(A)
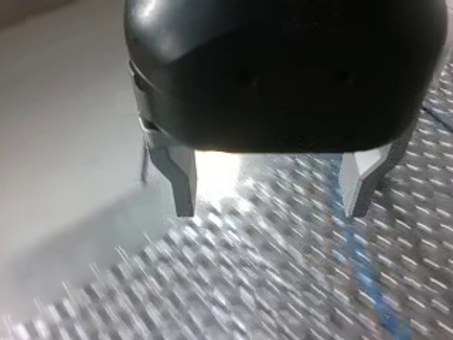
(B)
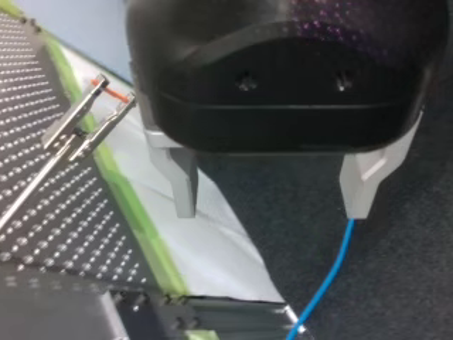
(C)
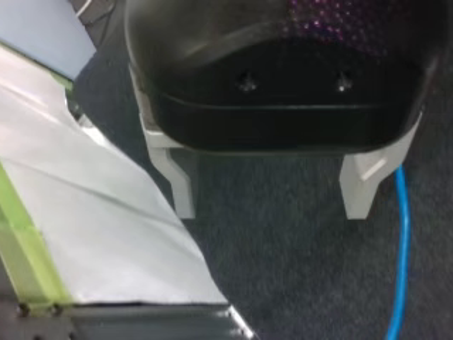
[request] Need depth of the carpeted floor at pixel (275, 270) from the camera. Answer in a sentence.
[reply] The carpeted floor at pixel (275, 270) is at a depth of 59.8 cm.
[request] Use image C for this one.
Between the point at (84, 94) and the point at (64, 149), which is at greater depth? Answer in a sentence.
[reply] Given the point at (84, 94) and the point at (64, 149), the farther one from the lens is the point at (84, 94).
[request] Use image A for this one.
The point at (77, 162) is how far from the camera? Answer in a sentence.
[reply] The camera depth at the point at (77, 162) is 37.6 cm.
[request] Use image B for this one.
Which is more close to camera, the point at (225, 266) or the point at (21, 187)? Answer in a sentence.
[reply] Measured from the camera, the closer of the point at (225, 266) and the point at (21, 187) is the point at (21, 187).
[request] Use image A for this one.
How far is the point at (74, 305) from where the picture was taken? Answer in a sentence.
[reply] The depth of the point at (74, 305) is 27.9 cm.
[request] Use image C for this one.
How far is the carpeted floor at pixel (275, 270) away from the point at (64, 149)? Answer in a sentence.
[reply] The actual distance between the carpeted floor at pixel (275, 270) and the point at (64, 149) is close to 35.3 cm.
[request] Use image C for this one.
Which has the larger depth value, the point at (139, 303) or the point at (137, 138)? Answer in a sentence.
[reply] Comparing how far the point at (139, 303) and the point at (137, 138) are from the camera, the farther is the point at (137, 138).
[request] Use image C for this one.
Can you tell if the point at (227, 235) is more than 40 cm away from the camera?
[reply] yes
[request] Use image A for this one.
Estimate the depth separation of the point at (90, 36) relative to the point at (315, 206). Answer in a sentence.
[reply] Subtracting the depth of the point at (315, 206) from that of the point at (90, 36) gives 22.4 cm.
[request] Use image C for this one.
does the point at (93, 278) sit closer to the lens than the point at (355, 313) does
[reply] yes
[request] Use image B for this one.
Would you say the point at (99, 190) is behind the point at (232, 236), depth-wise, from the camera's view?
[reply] no
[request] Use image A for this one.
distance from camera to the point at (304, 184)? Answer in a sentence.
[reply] The distance from the camera to the point at (304, 184) is 32.8 cm.
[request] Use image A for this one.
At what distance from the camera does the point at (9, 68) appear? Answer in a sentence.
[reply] The point at (9, 68) is at a depth of 50.1 cm.
